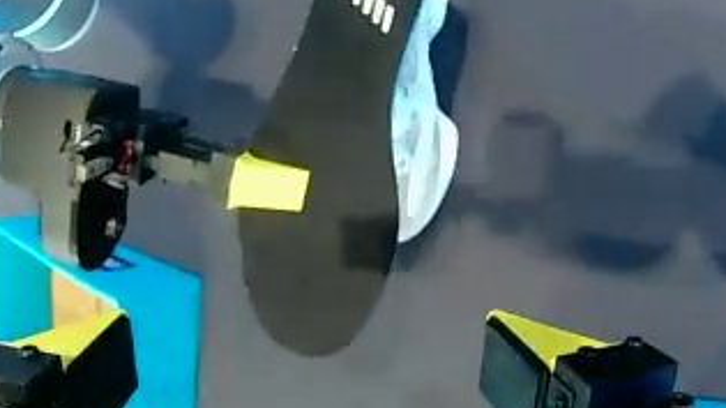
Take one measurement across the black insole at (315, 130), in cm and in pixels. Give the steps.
Physical size ≈ 6.9 cm
Endpoints: (260, 124), (390, 140)
Size in the image = sqrt((390 - 260)^2 + (140 - 124)^2) = 131 px
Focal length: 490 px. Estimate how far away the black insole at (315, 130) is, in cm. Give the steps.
Distance from the camera = focal length * physical size / size in the image = 490 * 6.9 / 131 = 25.8 cm
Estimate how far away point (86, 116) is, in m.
0.230
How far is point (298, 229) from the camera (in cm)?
25.9
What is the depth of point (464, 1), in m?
0.448
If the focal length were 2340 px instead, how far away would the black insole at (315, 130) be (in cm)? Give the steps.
Distance from the camera = focal length * physical size / size in the image = 2340 * 6.9 / 131 = 123.3 cm
